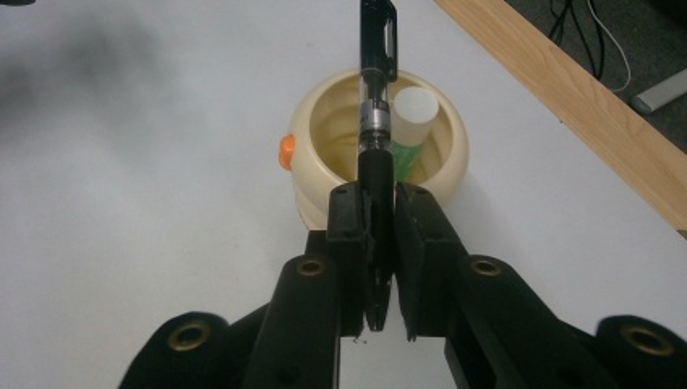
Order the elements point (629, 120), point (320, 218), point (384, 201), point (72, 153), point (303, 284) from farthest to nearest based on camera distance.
point (629, 120) → point (72, 153) → point (320, 218) → point (384, 201) → point (303, 284)

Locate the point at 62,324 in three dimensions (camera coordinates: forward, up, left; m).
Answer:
(0.233, -0.087, 0.187)

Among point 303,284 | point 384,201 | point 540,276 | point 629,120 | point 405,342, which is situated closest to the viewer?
point 303,284

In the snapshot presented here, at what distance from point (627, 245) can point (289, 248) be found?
0.859 ft

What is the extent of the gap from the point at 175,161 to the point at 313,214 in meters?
0.146

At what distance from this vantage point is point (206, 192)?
27.7cm

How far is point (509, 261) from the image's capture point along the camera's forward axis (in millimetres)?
263

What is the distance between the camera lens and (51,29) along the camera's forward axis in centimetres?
34.3

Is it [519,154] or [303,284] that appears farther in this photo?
[519,154]

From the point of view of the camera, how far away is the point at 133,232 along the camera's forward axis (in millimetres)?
261

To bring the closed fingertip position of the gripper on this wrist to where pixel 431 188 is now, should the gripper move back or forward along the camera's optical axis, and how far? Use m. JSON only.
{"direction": "forward", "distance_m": 0.065}

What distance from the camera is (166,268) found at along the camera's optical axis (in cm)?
25.1

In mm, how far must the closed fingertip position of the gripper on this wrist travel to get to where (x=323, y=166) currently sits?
73

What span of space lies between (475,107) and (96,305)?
33.9 centimetres

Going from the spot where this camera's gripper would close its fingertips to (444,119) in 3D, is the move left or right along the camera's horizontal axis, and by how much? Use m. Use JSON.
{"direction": "right", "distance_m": 0.049}

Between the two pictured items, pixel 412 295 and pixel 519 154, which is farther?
pixel 519 154

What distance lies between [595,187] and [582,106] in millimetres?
108

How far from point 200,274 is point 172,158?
103mm

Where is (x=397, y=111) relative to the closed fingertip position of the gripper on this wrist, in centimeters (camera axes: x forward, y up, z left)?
(8.4, 5.3, -2.2)

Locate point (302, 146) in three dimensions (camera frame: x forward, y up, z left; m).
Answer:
(0.185, 0.025, 0.021)

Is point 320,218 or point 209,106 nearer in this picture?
point 320,218

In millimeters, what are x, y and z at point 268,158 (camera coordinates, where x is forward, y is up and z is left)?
(292, 30, 62)

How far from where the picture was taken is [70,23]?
1.142ft

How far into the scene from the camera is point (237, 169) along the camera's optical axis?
28.6 cm

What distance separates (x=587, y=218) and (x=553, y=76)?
0.170m

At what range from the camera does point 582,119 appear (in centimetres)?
34.7

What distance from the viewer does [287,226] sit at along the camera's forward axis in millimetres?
267
